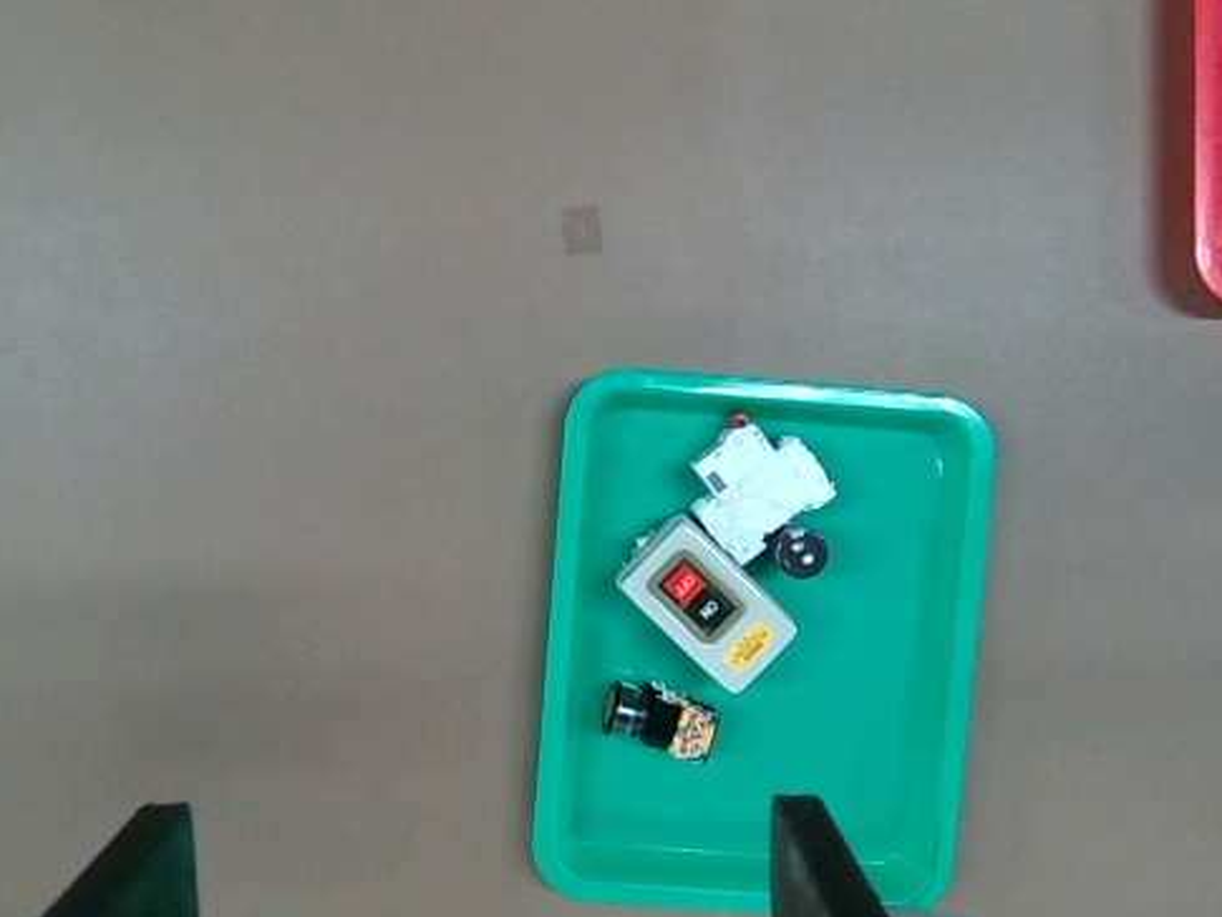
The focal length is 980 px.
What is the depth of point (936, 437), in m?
0.612
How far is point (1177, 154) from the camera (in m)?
0.610
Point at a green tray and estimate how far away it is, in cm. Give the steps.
Pixel: (857, 714)
Edges: (741, 910), (784, 383)
Apparent span = sqrt((784 - 741)^2 + (910 - 383)^2) = 529 px
Physical span: about 33.0 cm
Depth = focal length * physical span / apparent span = 980 * 33.0 / 529 = 61.1 cm
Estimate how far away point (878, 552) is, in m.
0.619
